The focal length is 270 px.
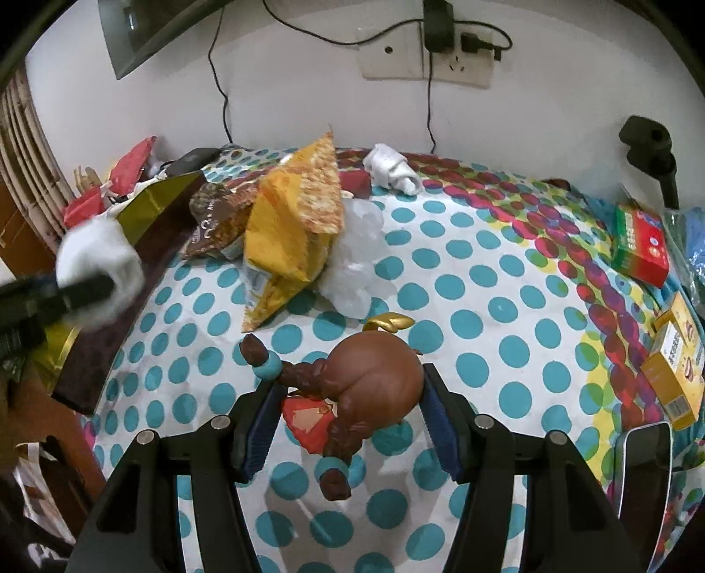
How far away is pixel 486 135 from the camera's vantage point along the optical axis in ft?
0.910

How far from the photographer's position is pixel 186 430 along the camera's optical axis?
0.497 ft

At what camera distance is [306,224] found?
4.70 inches

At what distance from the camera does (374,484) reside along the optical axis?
12.4cm

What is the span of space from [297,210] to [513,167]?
0.331 m

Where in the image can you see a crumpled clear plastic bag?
(357, 260)

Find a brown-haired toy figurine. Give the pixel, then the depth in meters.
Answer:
(375, 379), 0.093 meters

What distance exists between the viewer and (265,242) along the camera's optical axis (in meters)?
0.162

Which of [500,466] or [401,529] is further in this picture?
[401,529]

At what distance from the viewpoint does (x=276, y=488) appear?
4.98 inches

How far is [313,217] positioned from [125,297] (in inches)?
4.96

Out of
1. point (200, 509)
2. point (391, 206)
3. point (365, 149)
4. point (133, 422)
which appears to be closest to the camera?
point (200, 509)

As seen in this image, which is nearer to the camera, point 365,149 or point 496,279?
point 496,279

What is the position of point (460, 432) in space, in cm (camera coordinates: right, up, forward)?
(3.2, -3.9, 6.9)

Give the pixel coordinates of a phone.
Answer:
[646,467]

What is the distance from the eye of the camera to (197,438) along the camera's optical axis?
2.48 inches

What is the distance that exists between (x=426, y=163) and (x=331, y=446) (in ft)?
1.137

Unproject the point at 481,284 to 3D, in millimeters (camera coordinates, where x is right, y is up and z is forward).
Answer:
(101, 12, 194)

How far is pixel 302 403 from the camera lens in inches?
3.94

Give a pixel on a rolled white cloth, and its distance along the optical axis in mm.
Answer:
(392, 170), 260 mm

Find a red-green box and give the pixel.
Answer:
(641, 247)

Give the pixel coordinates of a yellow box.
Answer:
(674,370)

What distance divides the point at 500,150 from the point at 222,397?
413mm
